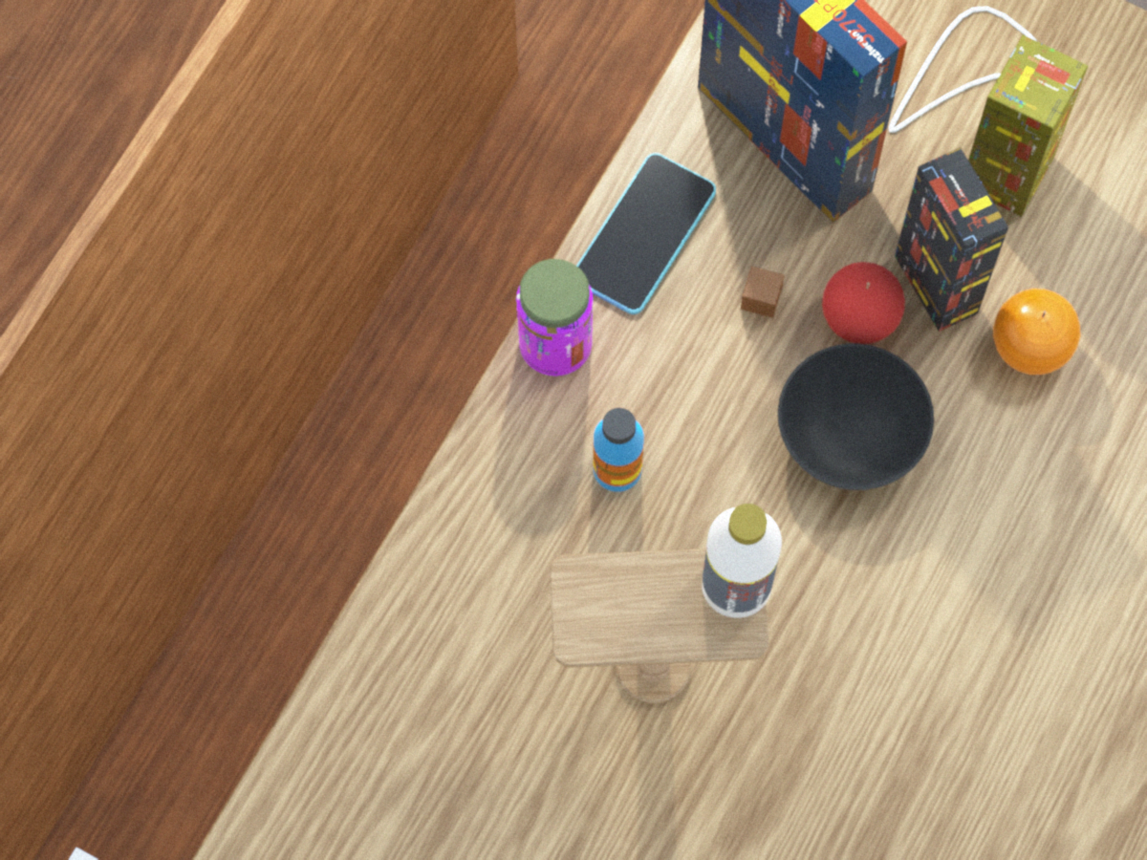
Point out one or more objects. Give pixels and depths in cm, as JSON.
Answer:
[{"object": "box", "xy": [1025, 122], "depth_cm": 241.3}]

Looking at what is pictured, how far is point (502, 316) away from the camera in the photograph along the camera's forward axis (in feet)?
11.247

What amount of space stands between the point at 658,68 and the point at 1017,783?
1.444 meters

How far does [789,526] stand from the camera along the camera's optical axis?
8.082 ft

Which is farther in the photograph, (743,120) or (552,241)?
(552,241)

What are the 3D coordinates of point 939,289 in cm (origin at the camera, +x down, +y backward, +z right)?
(-13.0, -247.2, 33.7)

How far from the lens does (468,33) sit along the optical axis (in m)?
3.240

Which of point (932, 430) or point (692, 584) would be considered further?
point (932, 430)

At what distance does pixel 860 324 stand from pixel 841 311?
2.1cm

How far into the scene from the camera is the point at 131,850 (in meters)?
3.189

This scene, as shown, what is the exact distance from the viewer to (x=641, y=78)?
354.7cm

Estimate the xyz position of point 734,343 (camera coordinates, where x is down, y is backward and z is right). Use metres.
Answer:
(-0.082, -2.527, 0.152)

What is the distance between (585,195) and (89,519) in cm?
95.4

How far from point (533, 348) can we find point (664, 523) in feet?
0.659

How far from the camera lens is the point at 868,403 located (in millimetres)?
2500

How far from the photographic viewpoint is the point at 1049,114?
2.401 meters

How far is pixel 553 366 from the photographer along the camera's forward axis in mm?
2487
